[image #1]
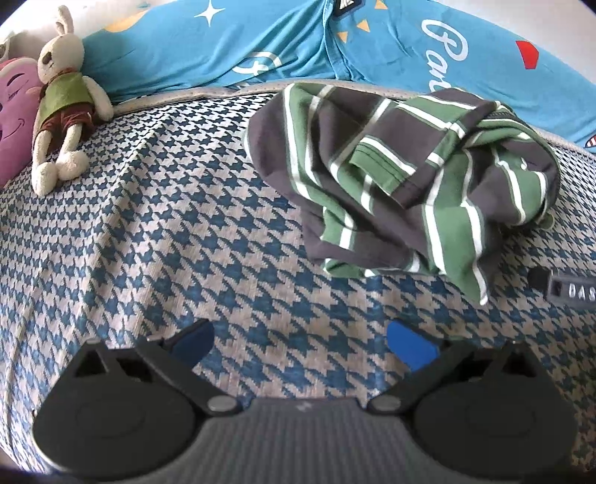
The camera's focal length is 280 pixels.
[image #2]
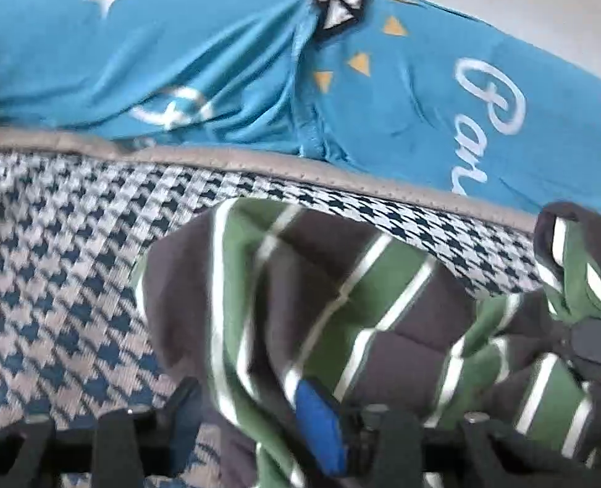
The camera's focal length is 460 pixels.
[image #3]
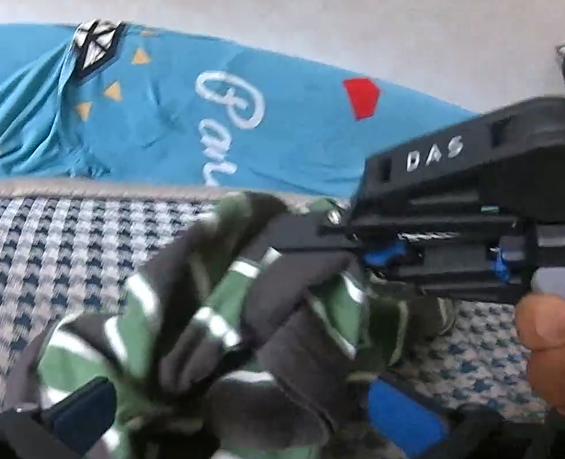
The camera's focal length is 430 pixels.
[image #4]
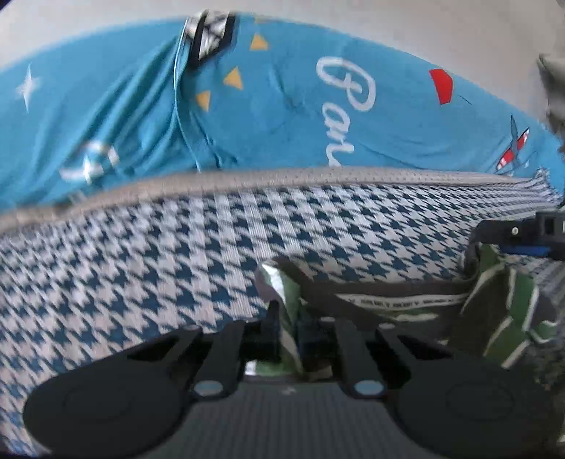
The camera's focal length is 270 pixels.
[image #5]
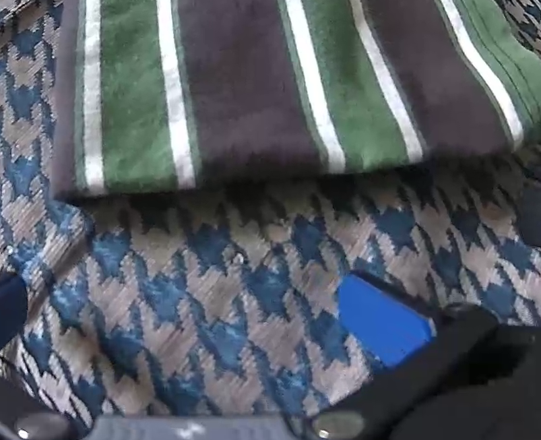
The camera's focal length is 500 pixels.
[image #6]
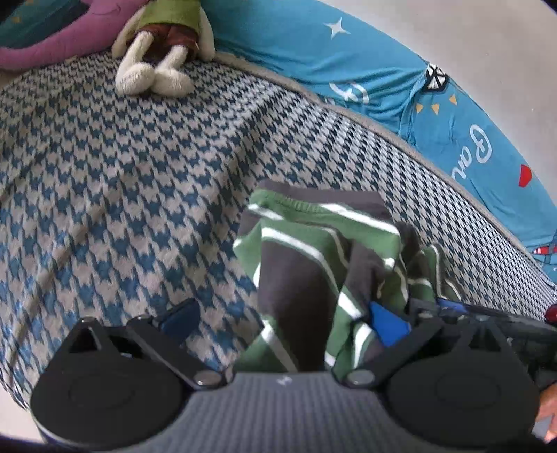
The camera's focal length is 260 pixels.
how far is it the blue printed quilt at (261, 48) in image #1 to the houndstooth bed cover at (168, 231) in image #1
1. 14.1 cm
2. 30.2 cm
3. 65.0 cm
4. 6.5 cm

2. 30.2 cm

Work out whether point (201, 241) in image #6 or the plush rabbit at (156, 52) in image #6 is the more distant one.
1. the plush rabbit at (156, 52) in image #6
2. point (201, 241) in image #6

1. the plush rabbit at (156, 52) in image #6

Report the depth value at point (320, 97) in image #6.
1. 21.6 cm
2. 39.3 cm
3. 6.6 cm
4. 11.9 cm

2. 39.3 cm

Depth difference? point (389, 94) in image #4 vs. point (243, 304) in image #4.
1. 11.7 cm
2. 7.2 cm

1. 11.7 cm

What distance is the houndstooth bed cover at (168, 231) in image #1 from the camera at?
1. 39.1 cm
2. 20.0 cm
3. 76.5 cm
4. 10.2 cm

2. 20.0 cm

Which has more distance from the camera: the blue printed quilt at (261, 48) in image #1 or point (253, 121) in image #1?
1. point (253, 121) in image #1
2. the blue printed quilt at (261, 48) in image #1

2. the blue printed quilt at (261, 48) in image #1

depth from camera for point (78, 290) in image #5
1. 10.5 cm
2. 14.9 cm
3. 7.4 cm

2. 14.9 cm

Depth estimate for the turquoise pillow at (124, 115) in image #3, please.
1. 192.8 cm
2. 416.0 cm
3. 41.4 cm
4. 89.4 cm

3. 41.4 cm

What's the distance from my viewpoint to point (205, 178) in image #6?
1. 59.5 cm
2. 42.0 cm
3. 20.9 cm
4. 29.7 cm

3. 20.9 cm

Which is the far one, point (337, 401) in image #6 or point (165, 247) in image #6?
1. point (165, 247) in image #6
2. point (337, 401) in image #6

1. point (165, 247) in image #6

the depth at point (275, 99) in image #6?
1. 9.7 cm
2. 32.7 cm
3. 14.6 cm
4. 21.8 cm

2. 32.7 cm

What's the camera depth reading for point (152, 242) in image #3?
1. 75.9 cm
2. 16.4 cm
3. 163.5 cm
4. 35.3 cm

4. 35.3 cm

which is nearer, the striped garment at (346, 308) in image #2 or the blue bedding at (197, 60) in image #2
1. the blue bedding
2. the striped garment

2. the striped garment

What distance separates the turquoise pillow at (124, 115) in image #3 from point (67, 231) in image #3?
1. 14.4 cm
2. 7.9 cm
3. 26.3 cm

1. 14.4 cm

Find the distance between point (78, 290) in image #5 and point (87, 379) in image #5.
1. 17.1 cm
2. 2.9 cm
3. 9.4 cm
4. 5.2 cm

2. 2.9 cm

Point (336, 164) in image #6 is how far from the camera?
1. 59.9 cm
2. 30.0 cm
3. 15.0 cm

2. 30.0 cm

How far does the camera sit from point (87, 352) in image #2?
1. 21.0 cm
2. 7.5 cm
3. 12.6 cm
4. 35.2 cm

1. 21.0 cm

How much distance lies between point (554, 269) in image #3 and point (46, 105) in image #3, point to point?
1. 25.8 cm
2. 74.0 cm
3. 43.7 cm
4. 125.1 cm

3. 43.7 cm

